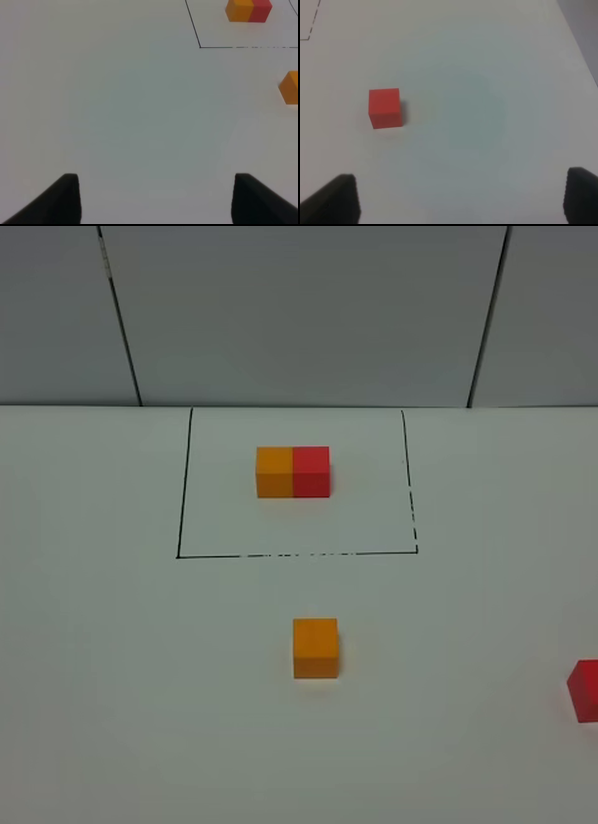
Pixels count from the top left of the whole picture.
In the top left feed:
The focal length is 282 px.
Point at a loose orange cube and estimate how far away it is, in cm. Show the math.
Position in the image: (290, 87)
Edges: (288, 72), (288, 104)
Size in pixels = 104 - 72 = 32 px
True size: about 4.2 cm
Distance = focal length * true size / size in pixels = 282 * 4.2 / 32 = 37.0 cm
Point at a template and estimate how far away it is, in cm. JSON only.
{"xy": [221, 35], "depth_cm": 47.0}
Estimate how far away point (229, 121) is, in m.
0.36
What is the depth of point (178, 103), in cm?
37.3
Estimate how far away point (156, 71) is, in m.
0.41
